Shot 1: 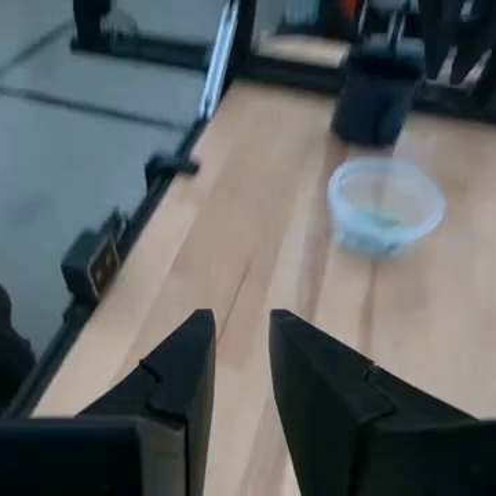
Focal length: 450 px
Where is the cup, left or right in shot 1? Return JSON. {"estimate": "right"}
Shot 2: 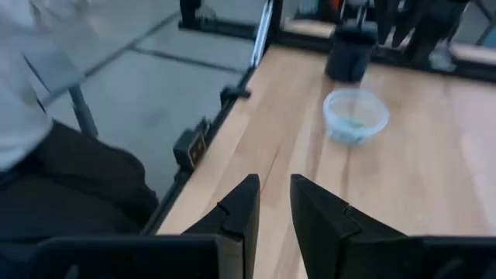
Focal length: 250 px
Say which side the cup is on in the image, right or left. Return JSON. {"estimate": "right"}
